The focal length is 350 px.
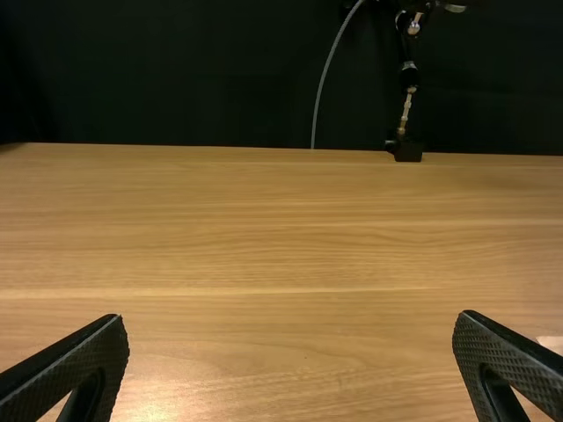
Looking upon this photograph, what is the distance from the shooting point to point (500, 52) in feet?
2.173

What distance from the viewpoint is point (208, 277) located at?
31.9cm

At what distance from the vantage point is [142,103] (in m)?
0.660

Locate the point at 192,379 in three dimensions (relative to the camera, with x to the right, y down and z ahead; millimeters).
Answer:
(-63, 116, 232)

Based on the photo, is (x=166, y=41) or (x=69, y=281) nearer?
(x=69, y=281)

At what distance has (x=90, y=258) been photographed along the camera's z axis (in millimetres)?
331

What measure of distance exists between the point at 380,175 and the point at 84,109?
1.859 ft

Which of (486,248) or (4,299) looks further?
(486,248)

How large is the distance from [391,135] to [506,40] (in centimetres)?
29.9

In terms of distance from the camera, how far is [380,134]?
0.721 m

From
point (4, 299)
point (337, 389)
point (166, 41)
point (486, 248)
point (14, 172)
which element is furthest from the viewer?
point (166, 41)

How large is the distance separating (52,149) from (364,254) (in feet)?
1.680

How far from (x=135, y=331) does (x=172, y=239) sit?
11.9cm

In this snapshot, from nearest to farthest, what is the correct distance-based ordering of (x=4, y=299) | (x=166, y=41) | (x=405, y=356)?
(x=405, y=356), (x=4, y=299), (x=166, y=41)

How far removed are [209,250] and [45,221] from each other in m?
0.194

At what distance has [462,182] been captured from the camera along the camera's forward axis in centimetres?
53.4

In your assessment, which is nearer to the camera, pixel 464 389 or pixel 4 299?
pixel 464 389

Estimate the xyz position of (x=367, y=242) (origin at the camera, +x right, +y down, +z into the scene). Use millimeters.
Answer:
(92, 36, 382)

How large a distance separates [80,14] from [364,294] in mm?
645

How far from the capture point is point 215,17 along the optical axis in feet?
1.951

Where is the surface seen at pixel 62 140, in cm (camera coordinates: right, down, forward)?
(-44.8, -14.0, 68.7)

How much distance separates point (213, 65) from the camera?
24.99 inches

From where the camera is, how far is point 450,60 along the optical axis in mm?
665
